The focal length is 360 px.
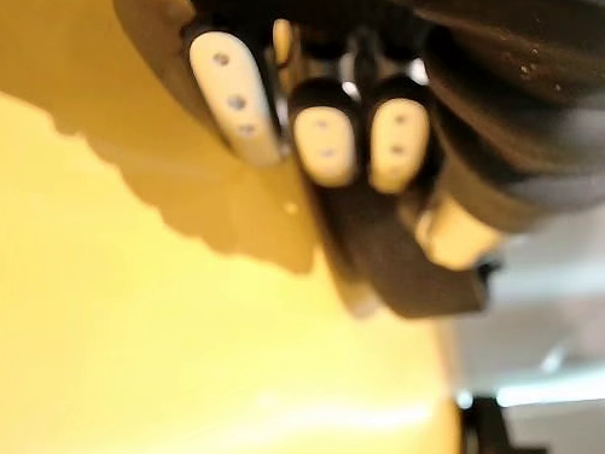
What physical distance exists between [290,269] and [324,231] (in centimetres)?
2.7

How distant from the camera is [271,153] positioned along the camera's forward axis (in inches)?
4.49

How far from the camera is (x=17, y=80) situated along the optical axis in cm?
9.2

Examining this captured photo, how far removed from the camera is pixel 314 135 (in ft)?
0.33

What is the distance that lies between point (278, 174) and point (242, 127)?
4.0 cm

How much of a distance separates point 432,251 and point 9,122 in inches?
4.32

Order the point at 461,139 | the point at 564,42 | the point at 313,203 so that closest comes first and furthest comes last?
the point at 564,42
the point at 461,139
the point at 313,203

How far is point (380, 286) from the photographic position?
14.0 cm

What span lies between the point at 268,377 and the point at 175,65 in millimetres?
99

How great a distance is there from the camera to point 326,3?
0.08 metres

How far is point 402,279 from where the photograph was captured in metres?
0.14

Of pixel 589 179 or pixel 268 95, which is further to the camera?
pixel 268 95

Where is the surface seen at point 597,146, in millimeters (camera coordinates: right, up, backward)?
(44, 12, -50)

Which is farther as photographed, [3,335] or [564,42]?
[3,335]

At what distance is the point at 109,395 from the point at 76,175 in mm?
51

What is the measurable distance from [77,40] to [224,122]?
44mm

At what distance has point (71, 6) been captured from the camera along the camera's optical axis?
0.10 m

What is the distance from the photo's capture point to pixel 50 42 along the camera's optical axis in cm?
9.9

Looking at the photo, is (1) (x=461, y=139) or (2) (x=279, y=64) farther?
(2) (x=279, y=64)

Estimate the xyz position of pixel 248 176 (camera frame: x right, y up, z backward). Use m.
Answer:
(-0.019, 0.018, -0.133)

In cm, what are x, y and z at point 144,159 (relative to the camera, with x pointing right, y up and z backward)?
(-4.4, 1.9, -10.9)

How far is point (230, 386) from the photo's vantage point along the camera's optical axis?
10.2cm

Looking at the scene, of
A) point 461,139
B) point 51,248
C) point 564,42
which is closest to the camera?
point 564,42
